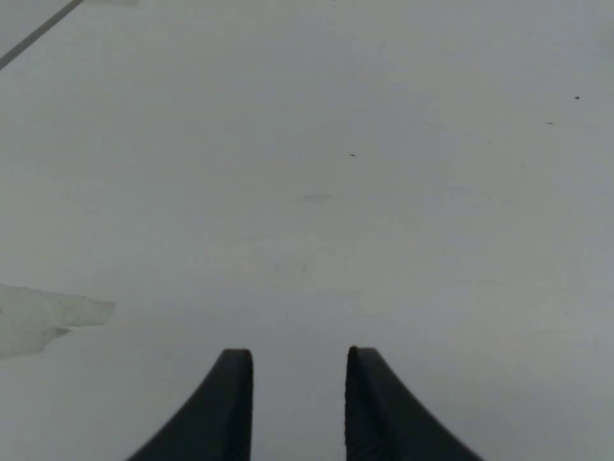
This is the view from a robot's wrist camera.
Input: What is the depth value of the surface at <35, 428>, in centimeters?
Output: 23.0
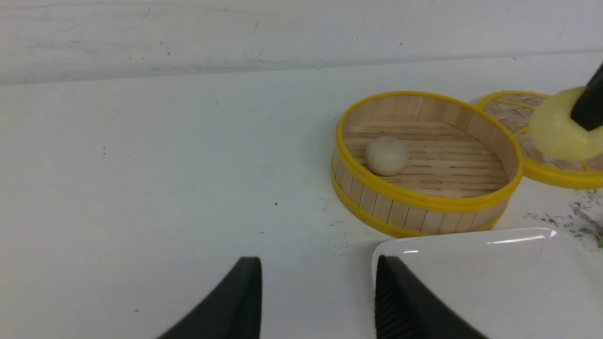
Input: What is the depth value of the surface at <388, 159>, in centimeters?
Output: 50.7
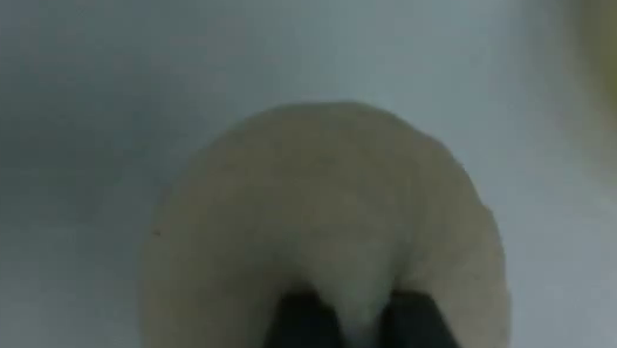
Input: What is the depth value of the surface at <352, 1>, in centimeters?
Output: 18.4
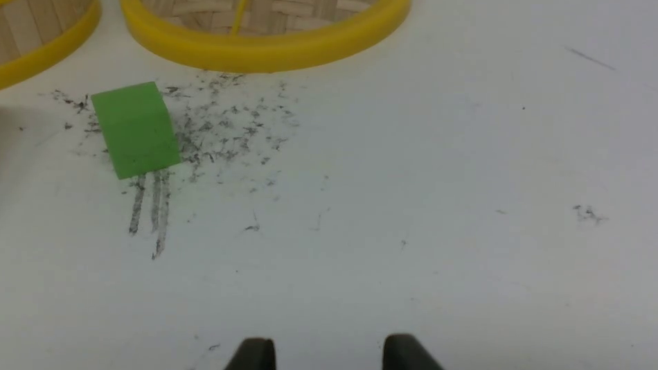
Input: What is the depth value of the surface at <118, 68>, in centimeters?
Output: 42.7
